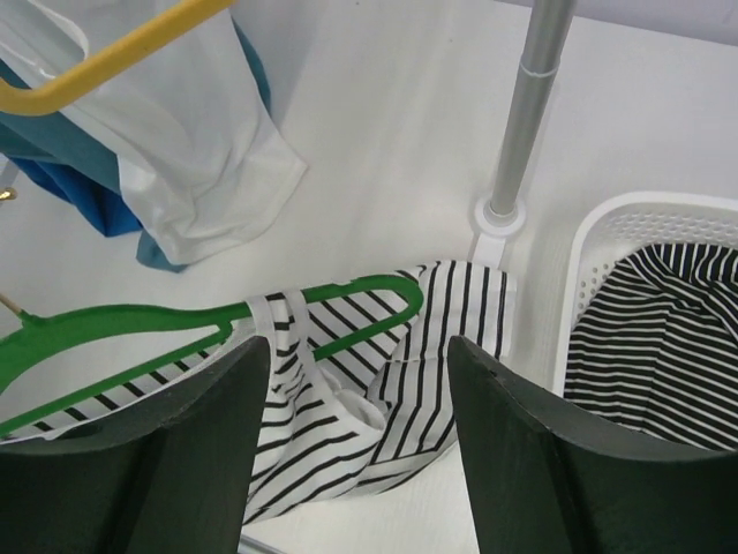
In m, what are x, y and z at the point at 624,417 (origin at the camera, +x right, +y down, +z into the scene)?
(0.244, 0.130, 0.427)

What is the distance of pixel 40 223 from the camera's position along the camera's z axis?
0.573 meters

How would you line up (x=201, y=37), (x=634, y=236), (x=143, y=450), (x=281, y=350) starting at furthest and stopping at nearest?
(x=634, y=236)
(x=201, y=37)
(x=281, y=350)
(x=143, y=450)

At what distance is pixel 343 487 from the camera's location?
0.431m

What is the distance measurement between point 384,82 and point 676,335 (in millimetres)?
438

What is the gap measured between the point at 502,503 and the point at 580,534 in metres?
0.030

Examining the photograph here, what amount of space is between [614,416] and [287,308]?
342mm

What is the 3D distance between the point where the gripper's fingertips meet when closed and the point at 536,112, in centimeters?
24.0

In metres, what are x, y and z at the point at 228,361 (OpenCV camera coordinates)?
(-0.036, 0.021, 0.115)

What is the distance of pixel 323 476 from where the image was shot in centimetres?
41.2

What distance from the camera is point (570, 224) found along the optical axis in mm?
506

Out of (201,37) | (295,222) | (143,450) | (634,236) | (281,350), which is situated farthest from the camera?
(295,222)

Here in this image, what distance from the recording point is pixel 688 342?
1.422ft

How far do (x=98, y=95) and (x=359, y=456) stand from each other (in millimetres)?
349

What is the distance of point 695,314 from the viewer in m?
0.438

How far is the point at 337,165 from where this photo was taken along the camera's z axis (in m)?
0.552

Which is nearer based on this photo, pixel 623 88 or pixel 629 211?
pixel 629 211

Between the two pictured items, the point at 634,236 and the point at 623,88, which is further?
the point at 623,88

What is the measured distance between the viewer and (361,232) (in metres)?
0.528

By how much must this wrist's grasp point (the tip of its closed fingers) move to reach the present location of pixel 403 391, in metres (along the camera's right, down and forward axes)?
(0.039, 0.096, 0.326)

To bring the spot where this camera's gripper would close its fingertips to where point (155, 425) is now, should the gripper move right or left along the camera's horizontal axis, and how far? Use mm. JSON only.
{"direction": "left", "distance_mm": 32}

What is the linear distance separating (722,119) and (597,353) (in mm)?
322

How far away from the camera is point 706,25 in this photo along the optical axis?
541mm

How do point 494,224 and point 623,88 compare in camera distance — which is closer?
point 494,224

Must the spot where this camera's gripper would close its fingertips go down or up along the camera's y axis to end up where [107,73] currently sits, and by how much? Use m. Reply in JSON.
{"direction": "up", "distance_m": 0.100}

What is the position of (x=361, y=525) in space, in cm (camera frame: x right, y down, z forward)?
(-0.7, 24.6, 45.1)

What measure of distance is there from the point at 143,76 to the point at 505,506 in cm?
39.8
